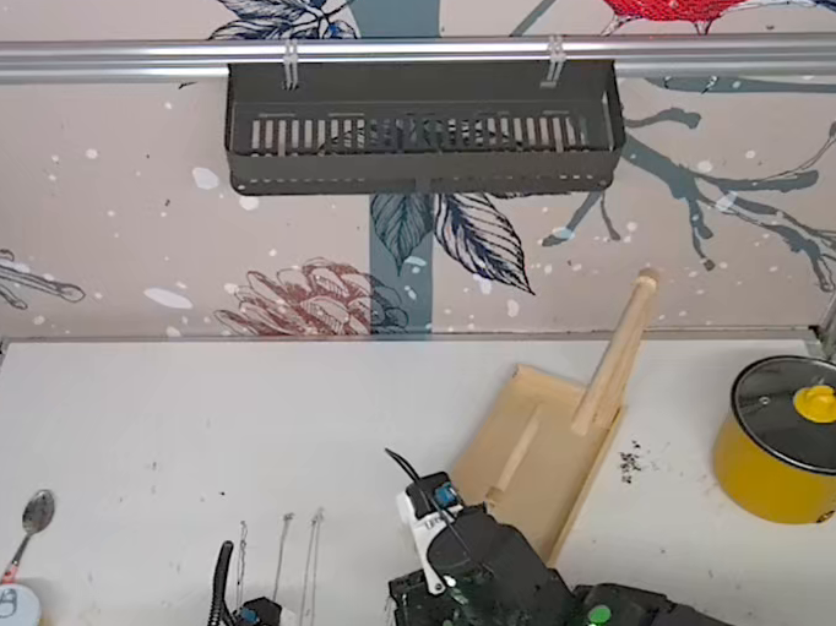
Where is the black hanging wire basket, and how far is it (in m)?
(340, 125), 0.952 m
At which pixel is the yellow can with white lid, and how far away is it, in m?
(5, 624), 0.907 m
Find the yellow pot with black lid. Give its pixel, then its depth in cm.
(801, 434), 97.1 cm
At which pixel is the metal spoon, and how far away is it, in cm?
(38, 510), 104.0 cm
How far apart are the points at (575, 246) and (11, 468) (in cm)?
77.4
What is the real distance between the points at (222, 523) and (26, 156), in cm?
49.5
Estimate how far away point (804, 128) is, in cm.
103.0
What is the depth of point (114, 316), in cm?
124.7
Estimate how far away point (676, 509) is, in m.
1.06
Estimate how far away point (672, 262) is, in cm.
119.7
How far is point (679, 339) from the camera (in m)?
1.26
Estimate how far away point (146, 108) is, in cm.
101.7
